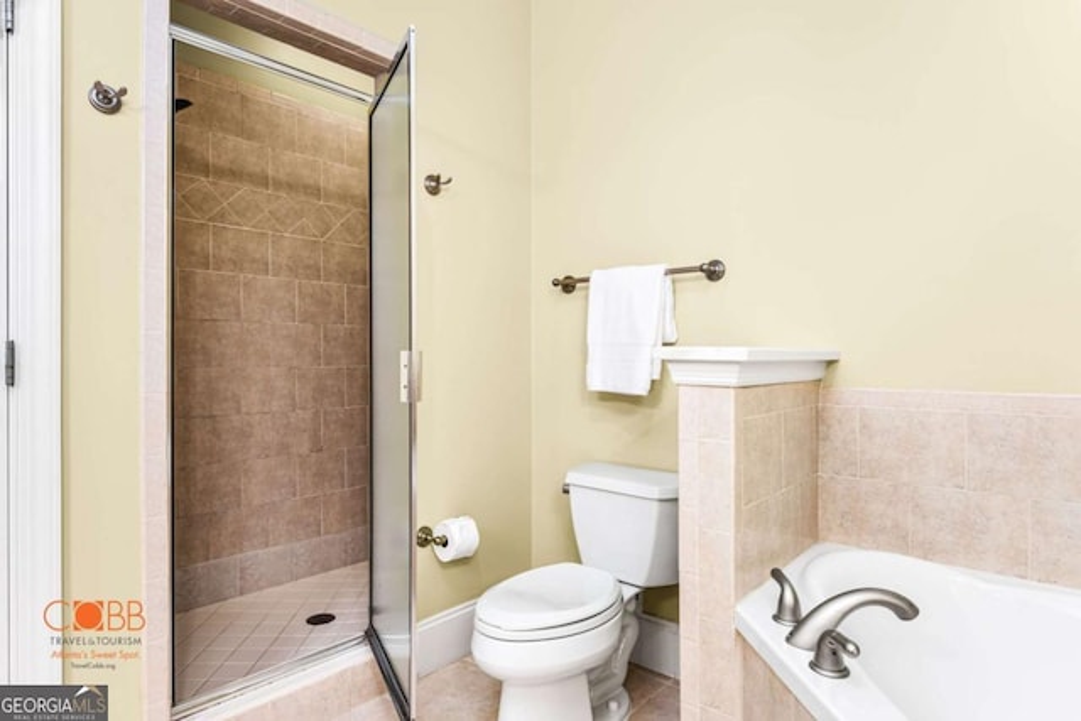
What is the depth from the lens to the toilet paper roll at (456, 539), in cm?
206.1
